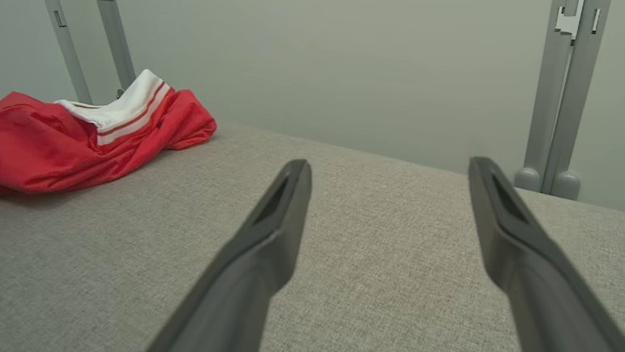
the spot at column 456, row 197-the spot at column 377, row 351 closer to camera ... spot at column 377, row 351
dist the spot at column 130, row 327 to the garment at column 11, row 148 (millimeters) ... 224
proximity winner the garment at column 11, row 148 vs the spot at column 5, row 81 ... garment at column 11, row 148
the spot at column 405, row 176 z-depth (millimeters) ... 376
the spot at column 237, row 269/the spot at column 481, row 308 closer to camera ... spot at column 237, row 269
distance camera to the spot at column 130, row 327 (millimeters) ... 254
